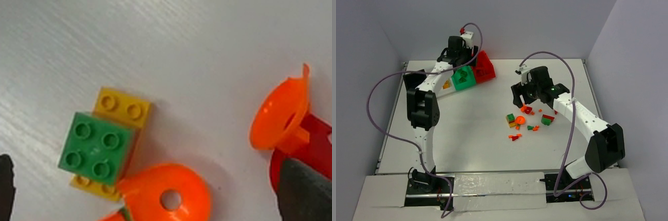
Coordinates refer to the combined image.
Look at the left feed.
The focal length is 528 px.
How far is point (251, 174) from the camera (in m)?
0.324
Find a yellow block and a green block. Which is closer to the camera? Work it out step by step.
Yellow block: at (122, 109), depth ≈ 31.6 cm
Green block: at (95, 149), depth ≈ 27.9 cm
Depths: 27.9 < 31.6
Closer to the camera: green block
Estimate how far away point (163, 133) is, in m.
0.331
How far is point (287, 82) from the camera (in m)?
0.312
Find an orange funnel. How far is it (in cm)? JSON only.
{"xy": [279, 114], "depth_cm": 31.1}
